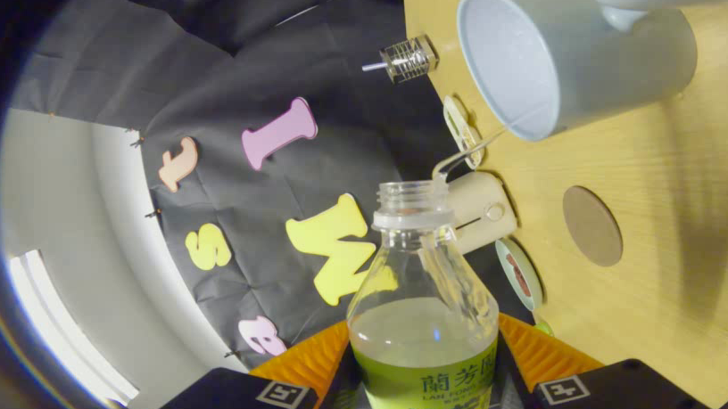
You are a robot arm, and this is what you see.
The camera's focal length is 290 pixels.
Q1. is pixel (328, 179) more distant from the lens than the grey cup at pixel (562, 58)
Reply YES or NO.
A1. YES.

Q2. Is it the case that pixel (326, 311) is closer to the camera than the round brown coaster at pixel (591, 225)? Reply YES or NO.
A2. NO.

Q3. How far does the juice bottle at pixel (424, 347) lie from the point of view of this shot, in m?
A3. 0.089 m.

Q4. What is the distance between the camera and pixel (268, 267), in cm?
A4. 103.7 cm.

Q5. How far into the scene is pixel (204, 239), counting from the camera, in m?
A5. 1.098 m.

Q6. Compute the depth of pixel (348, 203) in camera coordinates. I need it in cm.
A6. 89.6 cm.

